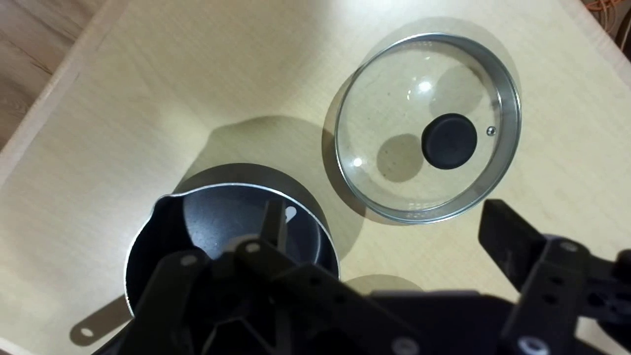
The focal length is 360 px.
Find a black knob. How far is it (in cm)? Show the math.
Location: (449, 141)
Edges: (449, 113), (449, 169)
Apparent span = 169 - 113 = 56 px
Actual span ≈ 5.5 cm
Depth = focal length × actual span / apparent span = 360 × 5.5 / 56 = 35.4 cm
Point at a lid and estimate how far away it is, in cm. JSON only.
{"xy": [419, 111], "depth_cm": 41.8}
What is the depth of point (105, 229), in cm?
42.3
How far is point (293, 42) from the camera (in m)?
0.386
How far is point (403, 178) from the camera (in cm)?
43.6
